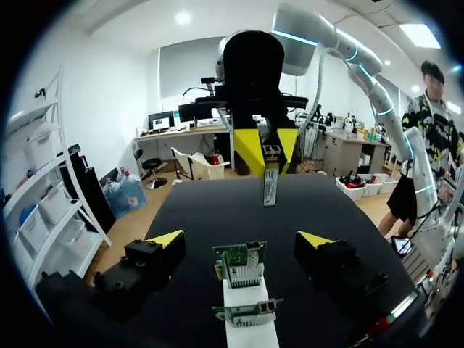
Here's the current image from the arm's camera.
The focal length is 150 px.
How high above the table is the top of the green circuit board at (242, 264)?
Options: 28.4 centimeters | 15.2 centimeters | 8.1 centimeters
15.2 centimeters
